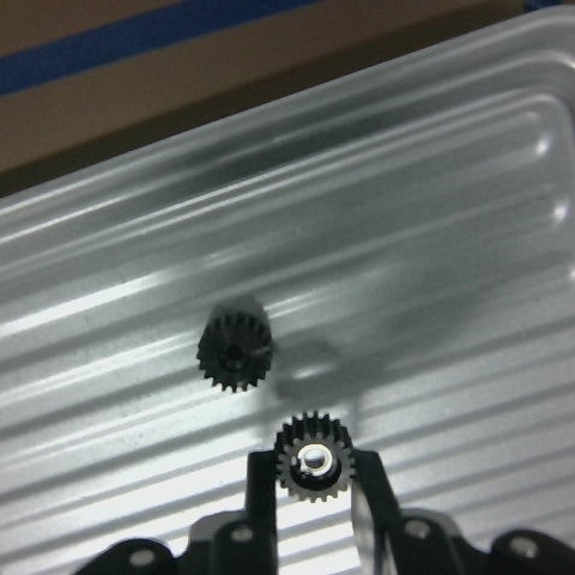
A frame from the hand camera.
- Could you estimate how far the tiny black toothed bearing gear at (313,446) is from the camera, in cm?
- 14.7 cm.
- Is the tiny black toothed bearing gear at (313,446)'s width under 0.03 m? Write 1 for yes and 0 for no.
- 1
